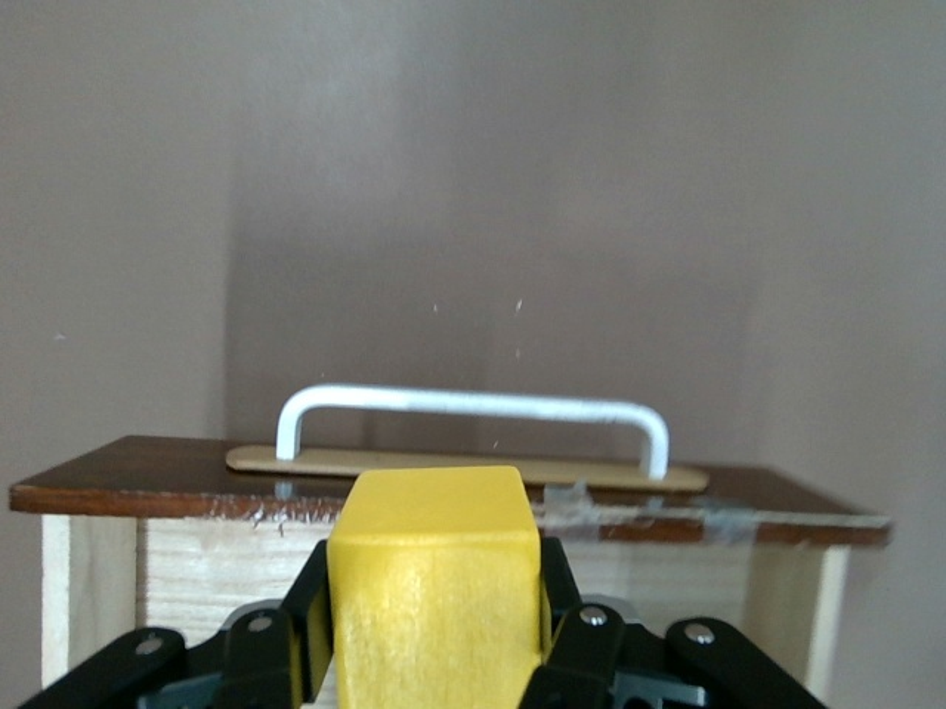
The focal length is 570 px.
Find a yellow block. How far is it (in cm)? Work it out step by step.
Location: (432, 545)
Endpoints: (332, 589), (539, 587)
Size in pixels = √((539 − 332)² + (589 − 587)²) = 207 px
True size ≈ 4.8 cm
Depth = focal length × true size ÷ size in pixels = 570 × 4.8 ÷ 207 = 13.2 cm
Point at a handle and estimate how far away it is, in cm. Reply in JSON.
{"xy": [491, 405], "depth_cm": 23.9}
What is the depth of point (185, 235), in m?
0.354
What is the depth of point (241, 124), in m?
0.347
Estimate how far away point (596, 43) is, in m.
0.357
